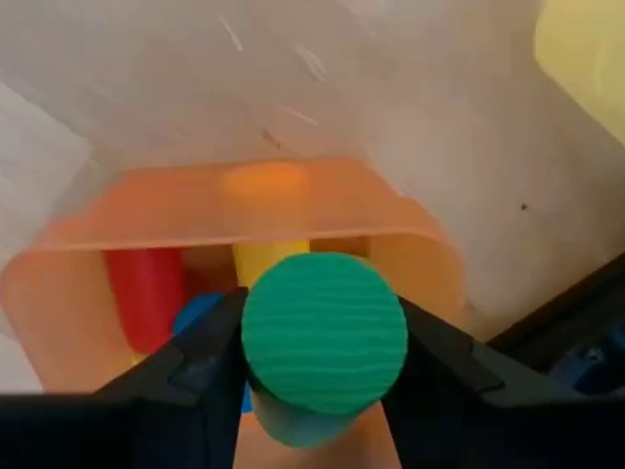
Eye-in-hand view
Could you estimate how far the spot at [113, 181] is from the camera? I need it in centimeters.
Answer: I'd say 16.9 cm.
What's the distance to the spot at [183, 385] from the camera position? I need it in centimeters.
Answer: Its depth is about 5.7 cm.
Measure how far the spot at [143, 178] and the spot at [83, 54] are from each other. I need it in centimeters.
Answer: Straight line: 4.8 cm.
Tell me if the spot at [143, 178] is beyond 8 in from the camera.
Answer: No.
